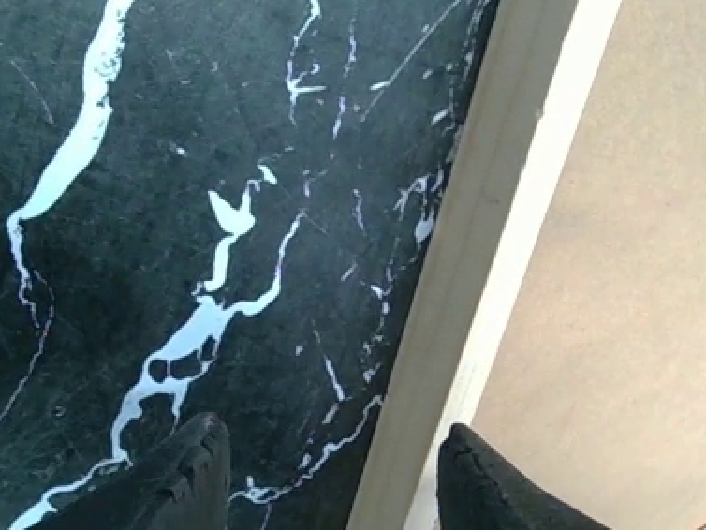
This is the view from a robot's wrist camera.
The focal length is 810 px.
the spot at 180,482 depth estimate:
10.6 cm
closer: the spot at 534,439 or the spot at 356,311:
the spot at 356,311
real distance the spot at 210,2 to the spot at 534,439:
19.1 cm
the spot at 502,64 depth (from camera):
18.4 cm
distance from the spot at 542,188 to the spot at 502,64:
2.9 cm
